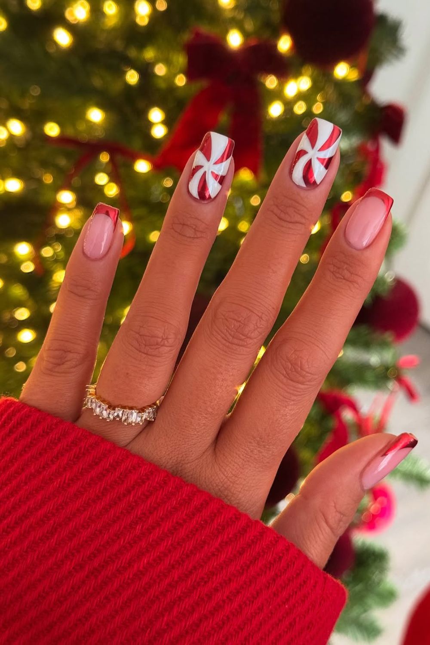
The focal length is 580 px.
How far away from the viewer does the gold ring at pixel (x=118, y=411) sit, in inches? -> 6.3 in
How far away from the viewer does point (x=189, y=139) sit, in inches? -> 7.2 in
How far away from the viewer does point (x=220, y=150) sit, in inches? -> 6.1 in
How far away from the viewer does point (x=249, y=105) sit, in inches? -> 7.1 in
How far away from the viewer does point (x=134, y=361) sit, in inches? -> 6.4 in
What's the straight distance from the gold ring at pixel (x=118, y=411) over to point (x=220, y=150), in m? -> 0.075 m
